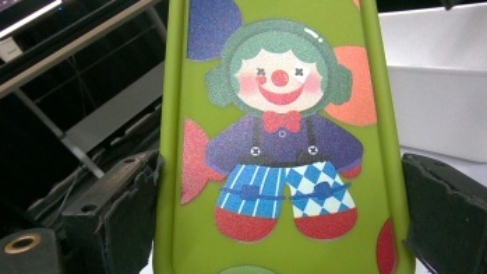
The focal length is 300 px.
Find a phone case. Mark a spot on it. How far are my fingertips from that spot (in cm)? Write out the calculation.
Where the fingertips would meet: at (276, 179), depth ≈ 11.4 cm
Phone case: at (282, 218), depth ≈ 8.2 cm
Forward = object depth − fingertip depth = 8.2 − 11.4 = -3.2 cm
Right of the fingertips ≈ -0.1 cm
Down from the fingertips ≈ 0.9 cm
Distance = √(forward² + right² + down²) = √((-3.2)² + (-0.1)² + 0.9²) = 3.3 cm
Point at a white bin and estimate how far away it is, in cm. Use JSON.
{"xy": [465, 52], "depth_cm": 27.4}
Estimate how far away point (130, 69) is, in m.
1.79
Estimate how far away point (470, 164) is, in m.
0.26
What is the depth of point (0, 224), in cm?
157.9
